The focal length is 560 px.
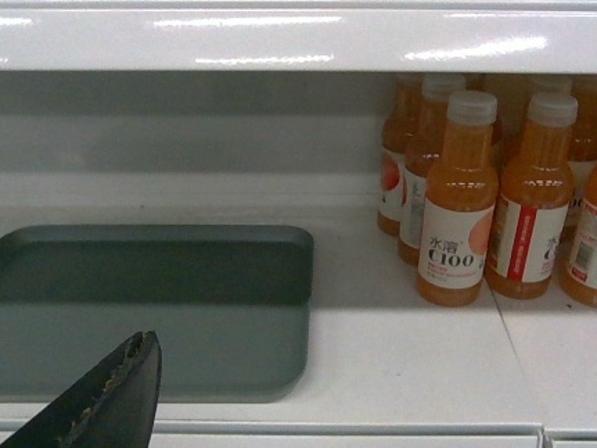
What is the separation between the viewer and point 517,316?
1.656 ft

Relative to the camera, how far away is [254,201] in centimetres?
69.4

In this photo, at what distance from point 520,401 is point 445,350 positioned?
7.3cm

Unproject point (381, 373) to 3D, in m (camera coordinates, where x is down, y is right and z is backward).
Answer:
(0.121, 0.068, -0.447)

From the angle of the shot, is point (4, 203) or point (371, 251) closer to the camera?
point (371, 251)

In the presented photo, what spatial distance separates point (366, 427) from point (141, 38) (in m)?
0.303

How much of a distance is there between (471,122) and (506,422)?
238 mm

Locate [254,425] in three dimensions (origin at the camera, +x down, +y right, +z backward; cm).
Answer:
(14.7, -3.2, -40.8)

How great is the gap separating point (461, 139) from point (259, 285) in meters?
0.237

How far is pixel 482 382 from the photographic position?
43.6cm

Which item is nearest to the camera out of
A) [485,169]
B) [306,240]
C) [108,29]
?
[108,29]

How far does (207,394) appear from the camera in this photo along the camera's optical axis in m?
0.427

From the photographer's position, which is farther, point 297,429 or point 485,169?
point 485,169

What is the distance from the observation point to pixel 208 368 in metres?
0.455

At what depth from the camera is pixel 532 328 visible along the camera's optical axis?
0.491m

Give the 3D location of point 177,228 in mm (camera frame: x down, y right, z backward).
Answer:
(5, -137, -645)

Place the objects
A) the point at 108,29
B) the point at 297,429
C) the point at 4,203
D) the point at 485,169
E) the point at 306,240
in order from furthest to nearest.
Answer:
the point at 4,203 > the point at 306,240 > the point at 485,169 > the point at 297,429 > the point at 108,29

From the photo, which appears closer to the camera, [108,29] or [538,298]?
[108,29]

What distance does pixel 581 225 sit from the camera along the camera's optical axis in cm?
49.5

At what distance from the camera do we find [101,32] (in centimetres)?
26.1

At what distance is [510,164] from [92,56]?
0.361m

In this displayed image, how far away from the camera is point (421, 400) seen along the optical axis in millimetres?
423

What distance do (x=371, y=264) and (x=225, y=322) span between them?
0.565 ft
